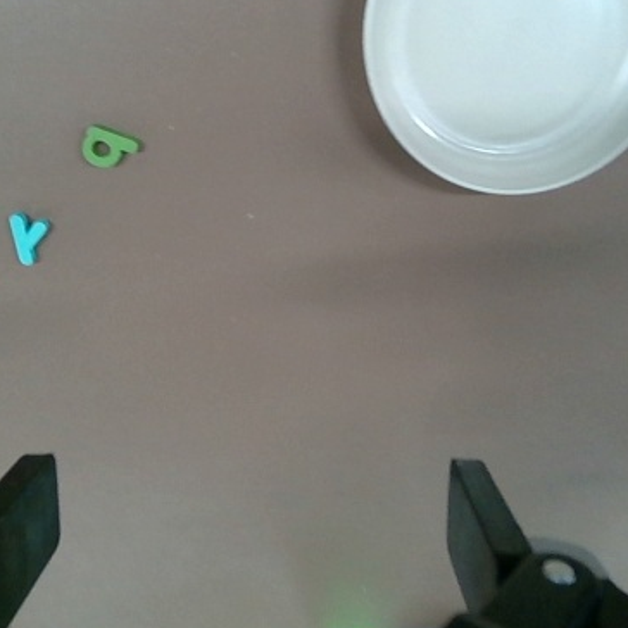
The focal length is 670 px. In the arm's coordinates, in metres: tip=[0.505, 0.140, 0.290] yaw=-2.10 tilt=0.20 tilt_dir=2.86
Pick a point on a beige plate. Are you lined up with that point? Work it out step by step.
Beige plate: pixel (527, 21)
Where the gripper would land: (259, 187)
Error right in the image ≈ 0.168 m
Error up in the image ≈ 0.105 m
Image right, in the arm's axes = (cos(yaw), sin(yaw)) = (cos(-2.10), sin(-2.10)) = (-0.505, -0.863)
Image up, in the arm's axes = (-sin(yaw), cos(yaw)) = (0.863, -0.505)
Move = error right * image right + error up * image up = 0.168 * (-0.505, -0.863) + 0.105 * (0.863, -0.505) = (0.006, -0.198) m
Target = tip + move = (0.505, 0.140) + (0.006, -0.198) = (0.511, -0.058) m
Length of the move = sqrt(0.006^2 + (-0.198)^2) = 0.198 m
Lined up (within 0.02 m)? 0.198 >= 0.02, so no
